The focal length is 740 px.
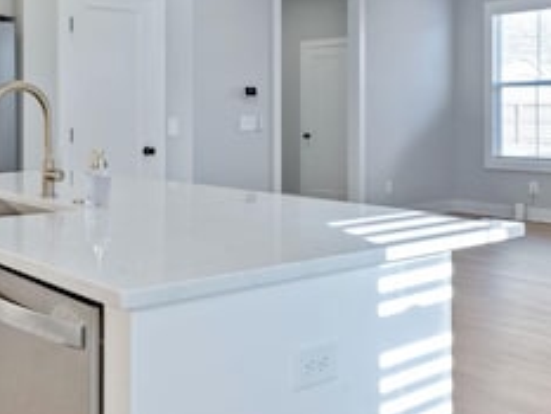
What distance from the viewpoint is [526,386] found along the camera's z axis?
11.3ft

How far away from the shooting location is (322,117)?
28.0 feet

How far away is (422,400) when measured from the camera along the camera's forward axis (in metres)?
1.80

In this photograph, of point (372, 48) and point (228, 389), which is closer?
point (228, 389)

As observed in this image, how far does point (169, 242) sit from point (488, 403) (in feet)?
6.81

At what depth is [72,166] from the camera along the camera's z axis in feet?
14.7

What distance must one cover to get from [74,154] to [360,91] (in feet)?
12.5

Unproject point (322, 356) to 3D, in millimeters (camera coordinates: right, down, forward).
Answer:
(82, 285, 1528)

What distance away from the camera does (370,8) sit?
762cm

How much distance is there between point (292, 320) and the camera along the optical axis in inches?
57.5

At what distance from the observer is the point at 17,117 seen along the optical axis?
13.9 ft

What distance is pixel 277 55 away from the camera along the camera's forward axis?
261 inches

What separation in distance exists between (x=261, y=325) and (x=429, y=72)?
743 cm

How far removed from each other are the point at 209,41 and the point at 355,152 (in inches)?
87.8

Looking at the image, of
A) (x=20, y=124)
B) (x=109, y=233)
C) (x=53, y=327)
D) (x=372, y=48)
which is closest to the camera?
(x=53, y=327)

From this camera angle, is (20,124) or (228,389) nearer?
(228,389)

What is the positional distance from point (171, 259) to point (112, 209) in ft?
2.51

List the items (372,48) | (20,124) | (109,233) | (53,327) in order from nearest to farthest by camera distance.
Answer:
(53,327)
(109,233)
(20,124)
(372,48)

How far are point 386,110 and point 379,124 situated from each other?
0.19 meters

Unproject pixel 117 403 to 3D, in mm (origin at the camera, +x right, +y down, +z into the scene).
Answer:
(-262, 317, 1224)

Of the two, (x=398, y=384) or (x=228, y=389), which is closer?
(x=228, y=389)

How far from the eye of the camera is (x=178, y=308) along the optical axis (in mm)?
1267

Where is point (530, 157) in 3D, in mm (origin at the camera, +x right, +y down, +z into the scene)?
(2614, -563, 8360)
